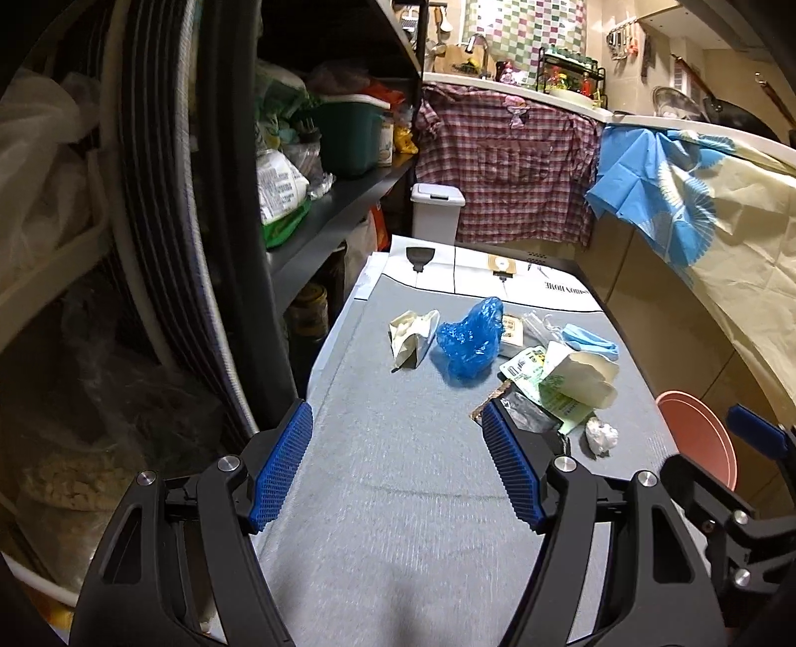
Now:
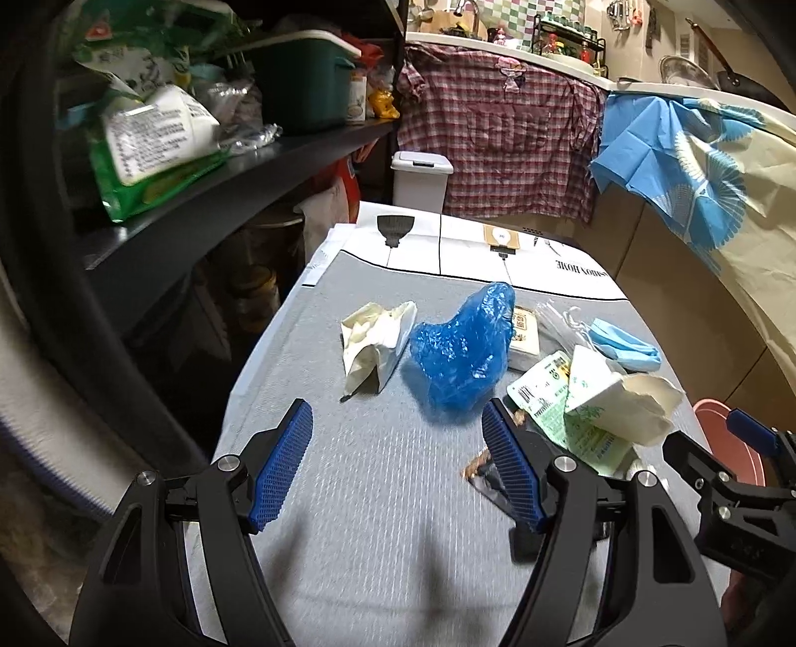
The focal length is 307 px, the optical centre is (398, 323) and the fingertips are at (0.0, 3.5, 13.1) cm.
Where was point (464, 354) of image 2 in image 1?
[470, 339]
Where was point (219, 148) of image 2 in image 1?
[306, 199]
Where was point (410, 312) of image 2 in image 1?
[436, 317]
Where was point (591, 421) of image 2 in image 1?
[558, 389]
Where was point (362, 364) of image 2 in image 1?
[407, 347]
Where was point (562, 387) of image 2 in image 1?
[538, 367]
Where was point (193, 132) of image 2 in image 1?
[296, 190]
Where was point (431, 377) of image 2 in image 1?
[450, 355]
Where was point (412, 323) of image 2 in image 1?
[437, 323]
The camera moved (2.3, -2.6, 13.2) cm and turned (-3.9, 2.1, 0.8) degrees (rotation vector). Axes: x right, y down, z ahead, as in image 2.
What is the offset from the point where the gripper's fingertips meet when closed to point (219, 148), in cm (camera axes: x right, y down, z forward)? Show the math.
Match in image 1: (306, 199)
Lens distortion: too large to triangulate
Depth by eye ≈ 19.1 cm
Right of the camera ≈ -14.8 cm
Down from the camera ≈ -14.5 cm
Offset = (right, down, depth) - fingertips = (-14.8, -14.5, 19.1) - (0.0, 3.5, 13.1) = (-14.8, -18.0, 6.0) cm
Would closing now pinch that exact spot? no
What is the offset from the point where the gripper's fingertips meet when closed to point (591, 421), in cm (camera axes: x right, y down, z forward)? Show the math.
Match in image 1: (558, 389)
Lens distortion: too large to triangulate
Depth by eye ≈ 20.2 cm
Right of the camera ≈ 15.6 cm
Down from the camera ≈ 7.9 cm
Offset = (right, down, depth) - fingertips = (15.6, 7.9, 20.2) - (0.0, 3.5, 13.1) = (15.6, 4.4, 7.1) cm
Would closing now pinch that exact spot? no
